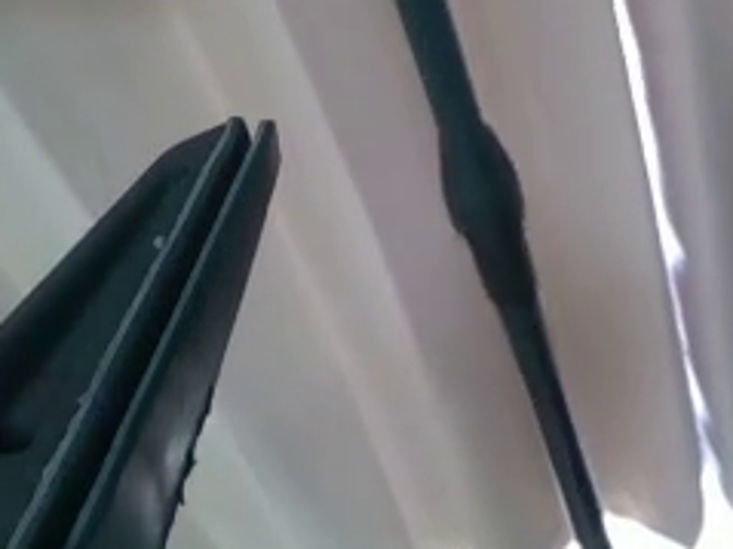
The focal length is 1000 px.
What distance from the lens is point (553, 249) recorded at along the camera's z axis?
0.716m

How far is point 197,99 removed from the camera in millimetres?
597

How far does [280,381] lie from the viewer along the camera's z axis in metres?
0.786

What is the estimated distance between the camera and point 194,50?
0.575 metres

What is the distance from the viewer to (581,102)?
0.625 metres

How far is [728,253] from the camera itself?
766 millimetres

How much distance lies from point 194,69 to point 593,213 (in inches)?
11.22

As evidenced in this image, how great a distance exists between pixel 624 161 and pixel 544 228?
0.254 ft

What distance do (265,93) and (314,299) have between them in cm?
16.8

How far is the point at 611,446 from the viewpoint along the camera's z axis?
0.898 meters

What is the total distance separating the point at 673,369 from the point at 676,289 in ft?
0.318

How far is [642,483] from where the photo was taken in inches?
37.17

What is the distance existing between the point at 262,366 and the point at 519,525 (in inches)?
13.70

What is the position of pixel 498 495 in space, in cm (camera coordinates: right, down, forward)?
(12.3, 20.1, 93.0)

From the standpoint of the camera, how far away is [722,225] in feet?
2.445

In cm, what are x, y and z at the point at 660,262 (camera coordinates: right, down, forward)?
(22.2, -0.9, 73.3)

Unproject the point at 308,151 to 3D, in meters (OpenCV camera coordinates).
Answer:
(-0.034, -0.078, 0.638)

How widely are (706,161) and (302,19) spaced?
311 mm
